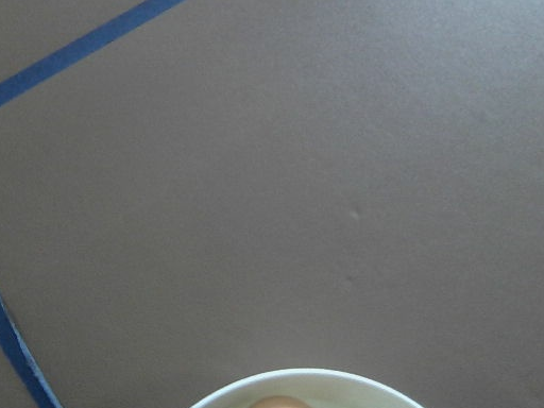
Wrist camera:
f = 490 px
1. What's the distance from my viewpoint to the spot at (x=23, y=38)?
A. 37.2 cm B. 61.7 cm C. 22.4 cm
C.
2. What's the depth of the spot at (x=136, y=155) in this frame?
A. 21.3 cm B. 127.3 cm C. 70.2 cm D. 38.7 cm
A.
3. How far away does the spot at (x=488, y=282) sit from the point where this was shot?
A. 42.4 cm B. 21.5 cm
B.
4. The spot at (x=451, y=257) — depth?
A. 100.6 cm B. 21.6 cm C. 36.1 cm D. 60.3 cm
B.
